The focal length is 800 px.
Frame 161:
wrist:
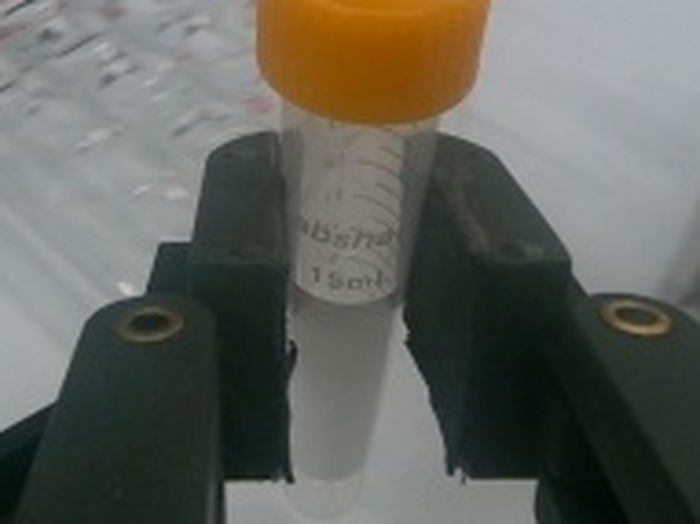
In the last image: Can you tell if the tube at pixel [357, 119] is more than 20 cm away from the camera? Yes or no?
no
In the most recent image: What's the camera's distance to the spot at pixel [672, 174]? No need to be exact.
~25 cm
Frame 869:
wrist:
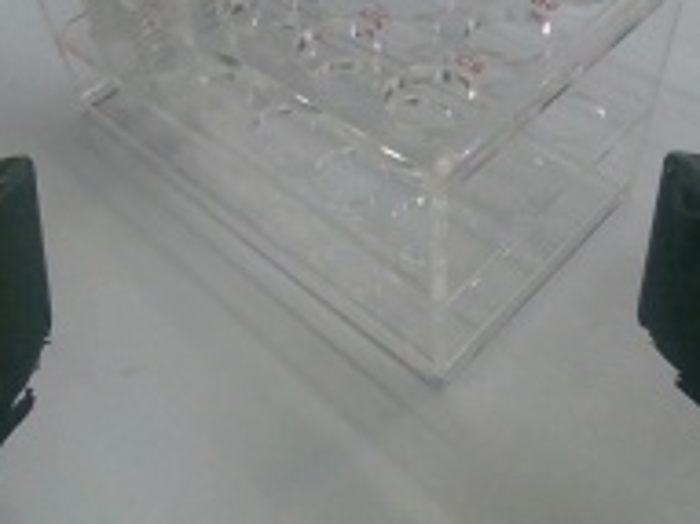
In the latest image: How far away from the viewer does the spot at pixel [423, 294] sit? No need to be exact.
~21 cm
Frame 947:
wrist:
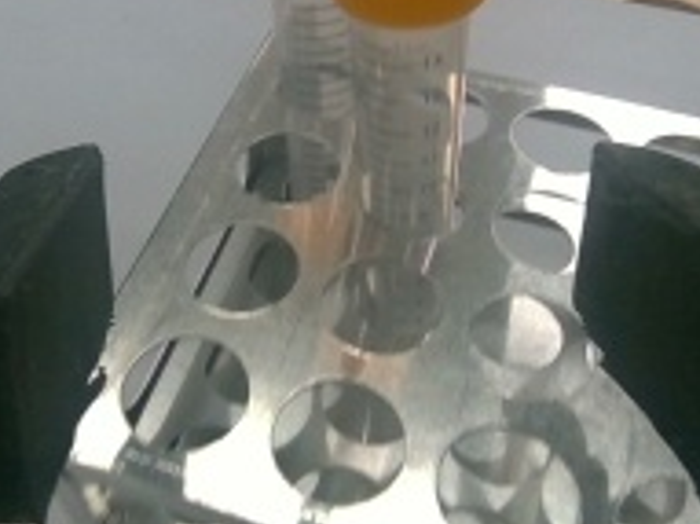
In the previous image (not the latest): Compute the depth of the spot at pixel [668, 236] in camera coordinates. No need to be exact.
~9 cm
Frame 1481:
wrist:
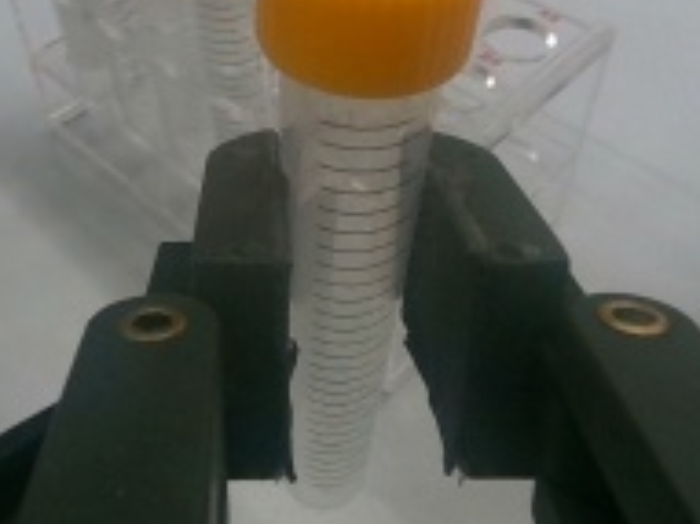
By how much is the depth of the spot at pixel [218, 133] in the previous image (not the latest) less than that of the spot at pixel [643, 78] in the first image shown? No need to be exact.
12 cm
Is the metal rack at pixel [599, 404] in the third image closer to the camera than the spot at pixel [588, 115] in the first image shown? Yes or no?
yes
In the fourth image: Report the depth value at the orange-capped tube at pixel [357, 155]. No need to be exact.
~7 cm
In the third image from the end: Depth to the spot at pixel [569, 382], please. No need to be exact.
~19 cm
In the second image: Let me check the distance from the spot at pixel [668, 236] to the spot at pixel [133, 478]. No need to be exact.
~14 cm
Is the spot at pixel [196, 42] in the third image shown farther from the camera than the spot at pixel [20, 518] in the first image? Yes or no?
yes
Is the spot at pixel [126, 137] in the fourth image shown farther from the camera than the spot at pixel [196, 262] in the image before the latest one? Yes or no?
yes
